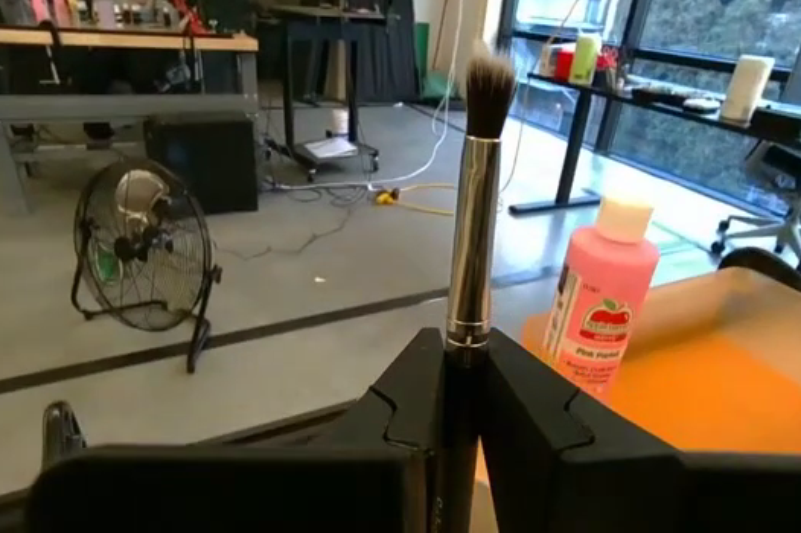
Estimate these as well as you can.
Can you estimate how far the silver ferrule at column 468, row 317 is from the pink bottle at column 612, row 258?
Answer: About 21.2 cm apart.
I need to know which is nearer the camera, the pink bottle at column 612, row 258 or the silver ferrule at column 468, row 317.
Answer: It looks like the silver ferrule is nearer.
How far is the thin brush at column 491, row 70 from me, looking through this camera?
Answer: Looks like 7.9 cm.
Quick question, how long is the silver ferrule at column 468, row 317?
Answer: I'd say 3.9 cm.
